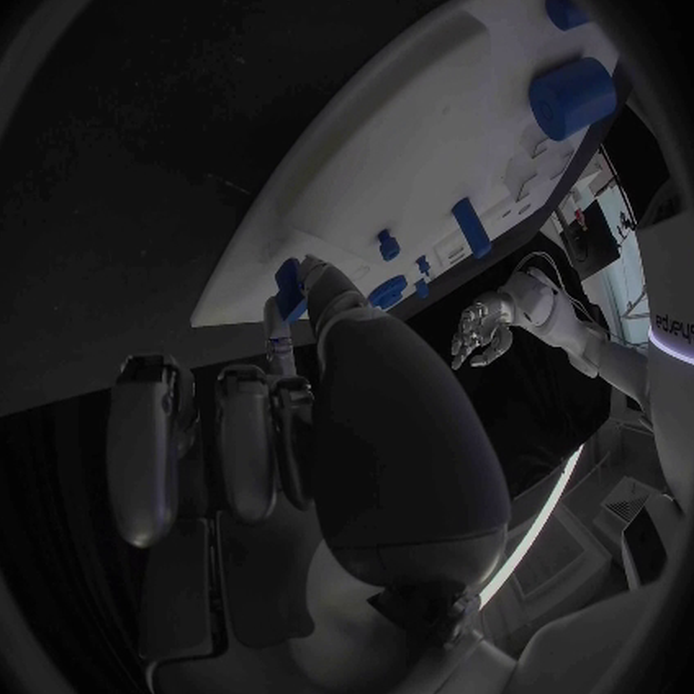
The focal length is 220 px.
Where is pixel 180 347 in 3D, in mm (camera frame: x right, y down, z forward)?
(-161, 0, 176)

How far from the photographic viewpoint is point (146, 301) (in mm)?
107

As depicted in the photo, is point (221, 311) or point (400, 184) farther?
point (221, 311)

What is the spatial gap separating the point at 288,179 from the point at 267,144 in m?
0.016

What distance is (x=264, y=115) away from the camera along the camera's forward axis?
0.215ft

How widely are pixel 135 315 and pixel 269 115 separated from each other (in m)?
0.135

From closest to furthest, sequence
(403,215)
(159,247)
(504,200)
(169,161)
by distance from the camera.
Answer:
(169,161) < (159,247) < (403,215) < (504,200)

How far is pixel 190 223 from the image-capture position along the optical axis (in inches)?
3.44

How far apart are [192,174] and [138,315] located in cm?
9.9

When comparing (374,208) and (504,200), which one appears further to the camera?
(504,200)

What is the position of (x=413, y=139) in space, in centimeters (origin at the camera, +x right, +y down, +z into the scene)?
(3.2, -7.6, 8.3)

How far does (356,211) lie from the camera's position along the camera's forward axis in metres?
0.114

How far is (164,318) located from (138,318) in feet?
0.069

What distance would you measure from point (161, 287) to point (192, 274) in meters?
0.022

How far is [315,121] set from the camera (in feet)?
0.251

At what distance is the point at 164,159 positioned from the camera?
0.055m

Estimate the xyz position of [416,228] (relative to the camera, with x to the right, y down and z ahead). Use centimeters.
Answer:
(5.6, -7.5, 16.2)

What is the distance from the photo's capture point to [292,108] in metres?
0.069

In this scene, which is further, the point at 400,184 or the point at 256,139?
the point at 400,184

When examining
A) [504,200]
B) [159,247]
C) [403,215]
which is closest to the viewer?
[159,247]

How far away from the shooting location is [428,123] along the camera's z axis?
0.077m

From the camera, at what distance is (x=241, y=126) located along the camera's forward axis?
0.212 ft

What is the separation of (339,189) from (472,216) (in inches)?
4.58
